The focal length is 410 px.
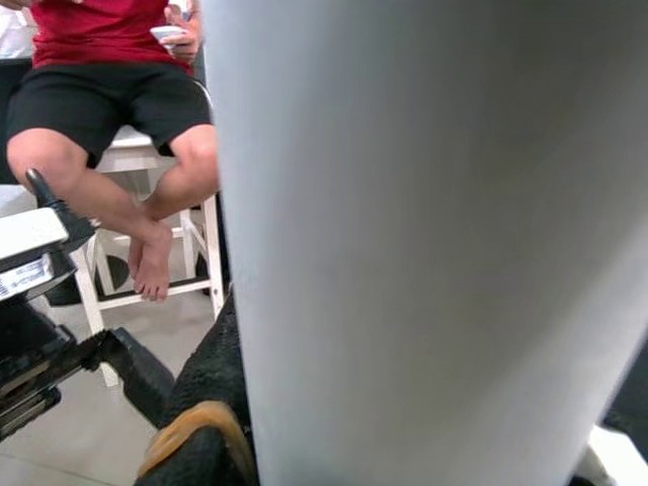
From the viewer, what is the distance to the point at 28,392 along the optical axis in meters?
0.163

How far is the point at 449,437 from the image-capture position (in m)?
0.060

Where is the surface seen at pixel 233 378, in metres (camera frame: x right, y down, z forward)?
(-0.015, 0.024, 0.070)

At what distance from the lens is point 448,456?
6.2cm

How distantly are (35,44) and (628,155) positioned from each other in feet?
3.839

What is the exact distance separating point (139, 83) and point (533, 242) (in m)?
1.062

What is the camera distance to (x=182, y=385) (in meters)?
0.068

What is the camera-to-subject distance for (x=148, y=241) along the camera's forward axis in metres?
0.981

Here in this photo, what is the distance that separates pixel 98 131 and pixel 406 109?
3.228ft

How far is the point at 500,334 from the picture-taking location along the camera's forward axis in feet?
0.171

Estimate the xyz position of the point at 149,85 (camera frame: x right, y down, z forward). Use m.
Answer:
(-0.395, -0.360, 0.944)

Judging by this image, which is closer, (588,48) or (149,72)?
(588,48)

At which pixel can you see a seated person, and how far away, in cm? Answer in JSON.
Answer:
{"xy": [101, 91], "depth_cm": 91.1}

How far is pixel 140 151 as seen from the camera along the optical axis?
3.136ft

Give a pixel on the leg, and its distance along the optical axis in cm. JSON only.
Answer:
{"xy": [435, 243], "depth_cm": 4.8}

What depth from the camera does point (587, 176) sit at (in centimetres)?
4.3

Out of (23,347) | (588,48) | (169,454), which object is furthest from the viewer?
(23,347)

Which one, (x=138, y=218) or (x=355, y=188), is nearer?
(x=355, y=188)
